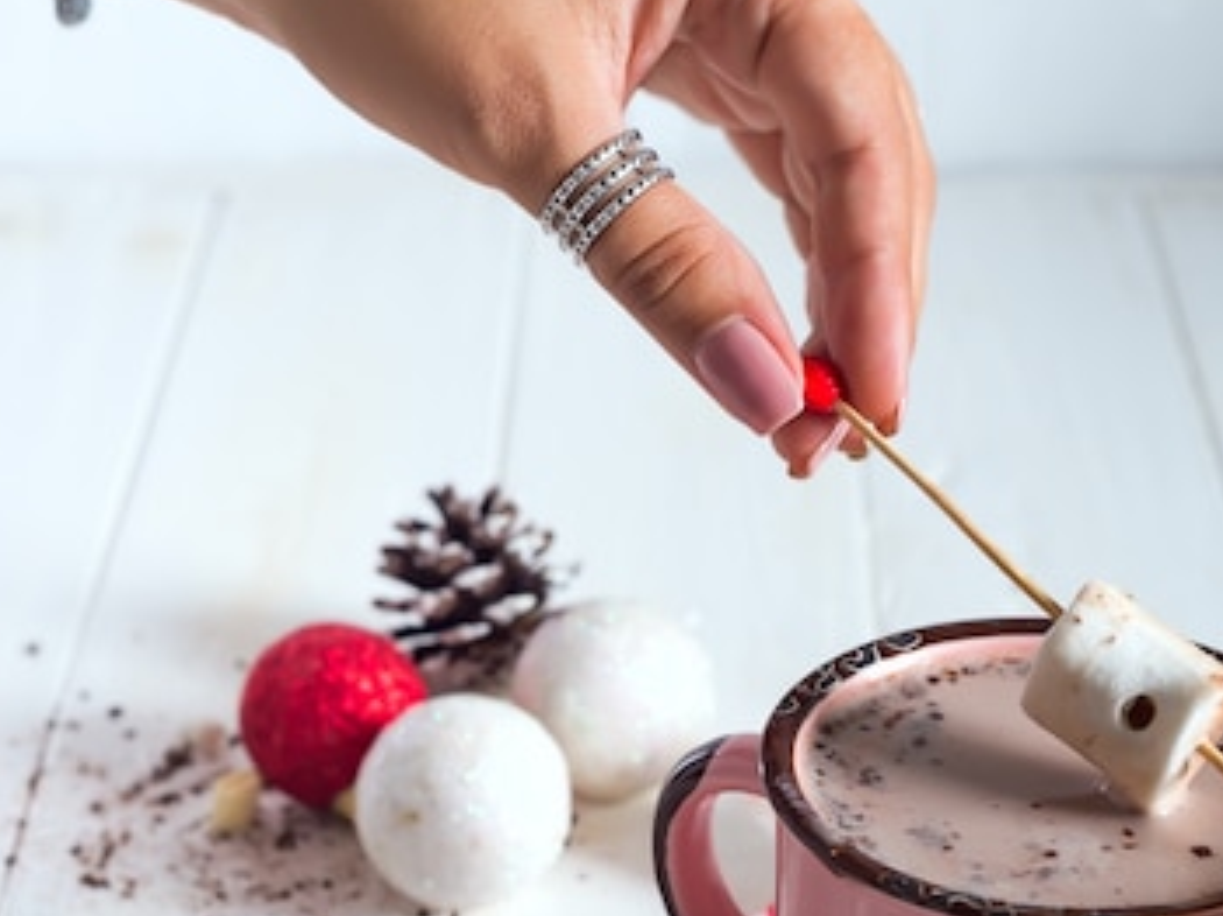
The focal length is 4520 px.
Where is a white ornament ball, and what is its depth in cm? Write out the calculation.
Position in the image: (462, 802)
Endpoints: (379, 872), (546, 732)
Size in the image = sqrt((546 - 379)**2 + (872 - 732)**2) = 218 px
Real size ~ 3.9 cm
Distance from the camera = focal length * real size / size in the image = 4520 * 3.9 / 218 = 80.9 cm
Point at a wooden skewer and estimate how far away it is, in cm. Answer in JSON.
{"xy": [1050, 603], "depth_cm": 69.4}
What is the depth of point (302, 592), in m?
0.955
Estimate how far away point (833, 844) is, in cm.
66.5
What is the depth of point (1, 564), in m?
0.966
